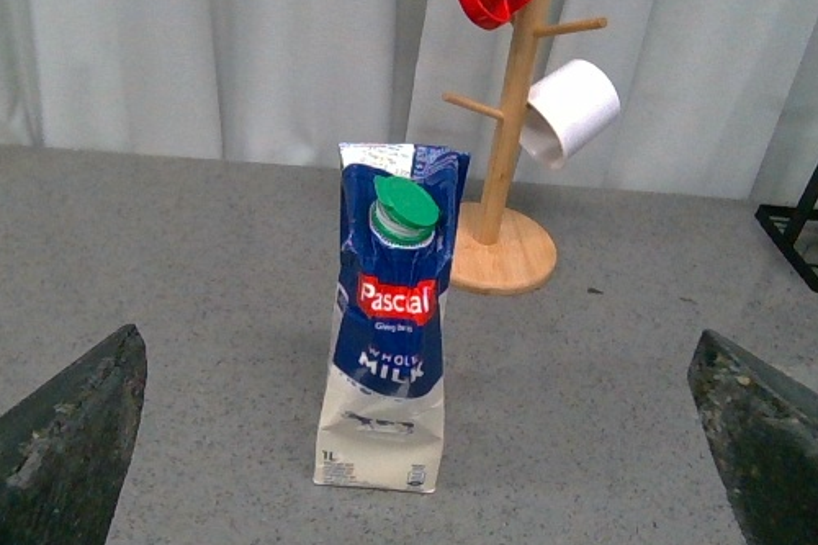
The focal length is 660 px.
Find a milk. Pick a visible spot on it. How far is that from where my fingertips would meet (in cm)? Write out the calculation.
Where the fingertips would meet: at (410, 369), depth ≈ 10.2 cm
Milk: at (388, 337), depth ≈ 29.8 cm
Ahead = object depth - fingertip depth = 29.8 - 10.2 = 19.6 cm
Right of the fingertips ≈ 0.7 cm
Down from the fingertips ≈ 2.7 cm
Distance = √(ahead² + right² + down²) = √(19.6² + 0.7² + 2.7²) = 19.8 cm
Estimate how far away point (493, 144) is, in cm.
54.3
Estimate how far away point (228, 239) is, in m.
0.60
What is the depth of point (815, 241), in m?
0.65
